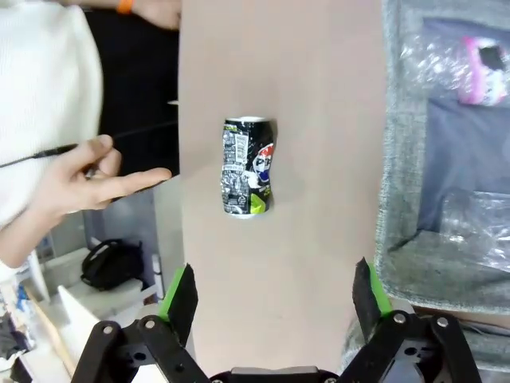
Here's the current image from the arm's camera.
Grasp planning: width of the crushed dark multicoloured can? About 0.055 m
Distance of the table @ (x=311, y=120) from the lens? About 0.300 m
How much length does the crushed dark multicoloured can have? About 0.106 m
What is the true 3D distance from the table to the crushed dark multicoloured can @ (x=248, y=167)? About 0.085 m
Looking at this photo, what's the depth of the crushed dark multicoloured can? About 0.311 m
